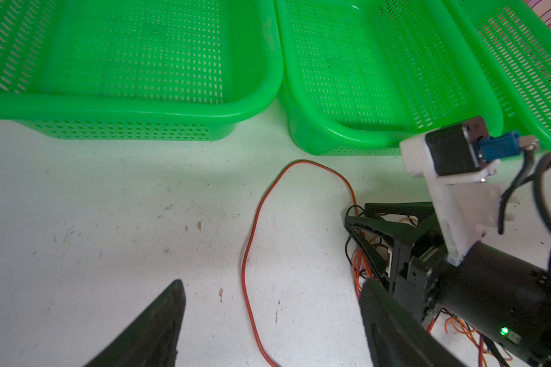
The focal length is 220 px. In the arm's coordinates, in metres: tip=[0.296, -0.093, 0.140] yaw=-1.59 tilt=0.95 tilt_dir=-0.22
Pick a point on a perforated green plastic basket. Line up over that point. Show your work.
Perforated green plastic basket: at (92, 58)
Spot straight below the gripper: (235, 288)
Gap right in the image ≈ -0.180 m
Gap up in the image ≈ 0.225 m
Image right, in the arm's axes = (cos(yaw), sin(yaw)) = (cos(-1.59), sin(-1.59)) = (-0.019, -1.000)
Image up, in the arm's axes = (-sin(yaw), cos(yaw)) = (1.000, -0.019)
Move = gap right × image right + gap up × image up = -0.180 × (-0.019, -1.000) + 0.225 × (1.000, -0.019) = (0.228, 0.176) m
Goal = tip + move = (0.296, -0.093) + (0.228, 0.176) = (0.524, 0.083) m
Distance to move = √(0.228² + 0.176²) = 0.288 m
Lined up already (within 0.02 m)? 0.288 ≥ 0.02, so no
